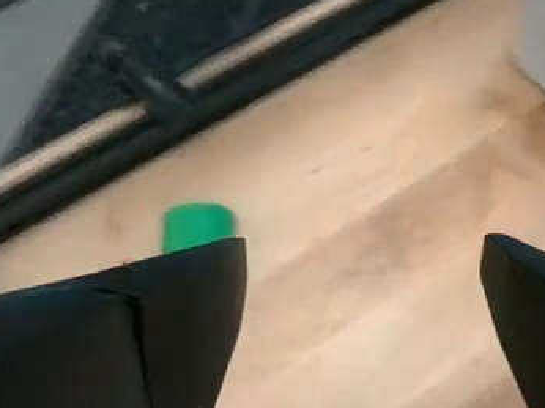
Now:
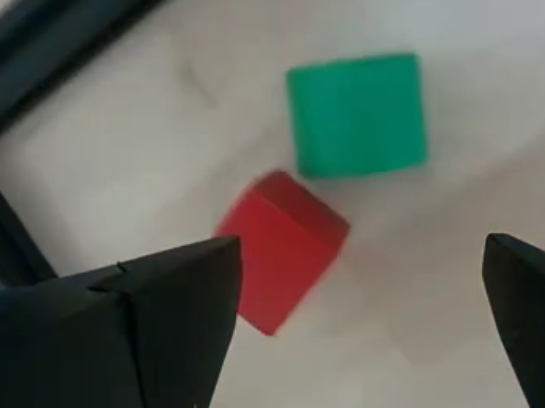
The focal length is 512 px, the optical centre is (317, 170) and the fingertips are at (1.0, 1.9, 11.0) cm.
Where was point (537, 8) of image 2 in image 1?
[294, 194]
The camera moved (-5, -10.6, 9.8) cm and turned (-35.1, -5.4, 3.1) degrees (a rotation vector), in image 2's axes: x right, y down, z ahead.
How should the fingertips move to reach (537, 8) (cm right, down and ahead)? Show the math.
Same point in image 1: (294, 194)
Lens distortion: small
Without the rotation = (294, 194) rotated by (35.1, 5.4, -3.1) degrees = (336, -155)
Parallax in x = 336 − 537 = -201 px
Pixels from centre = 336 − 317 = 19 px
Depth = (focal length × move right − pixels from centre × move ahead) / parallax = (512 × (-5) − 19 × 9.8) / (-201) = (-2560 − 186.2) / (-201) = -2746.2 / (-201) = 13.7 cm
Right of the camera = (x − centre x) × depth / focal length = (537 − 317) × 13.7 / 512 = 5.9 cm
Down from the camera = (y − centre y) × depth / focal length = (8 − 170) × 13.7 / 512 = -4.3 cm
From the fingertips = (right, down, depth) − fingertips = (5.9, -4.3, 13.7) − (1.0, 1.9, 11.0) = (4.9, -6.2, 2.7) cm
Would closing now pinch that exact spot? no
